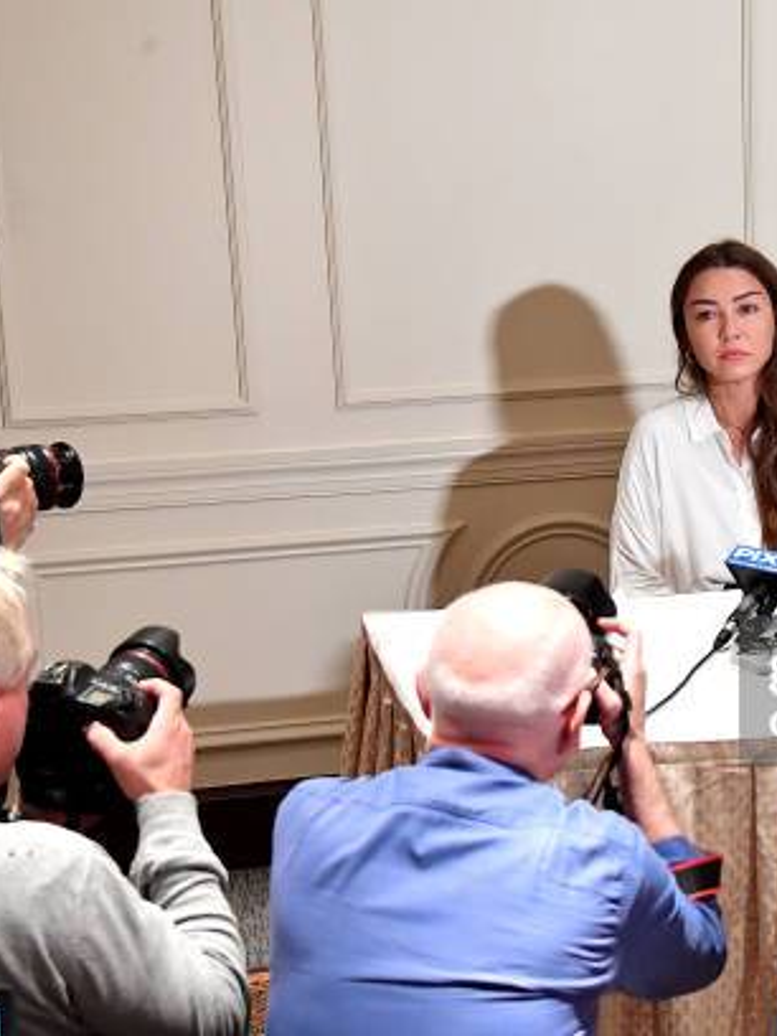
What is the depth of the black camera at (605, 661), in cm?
201.0
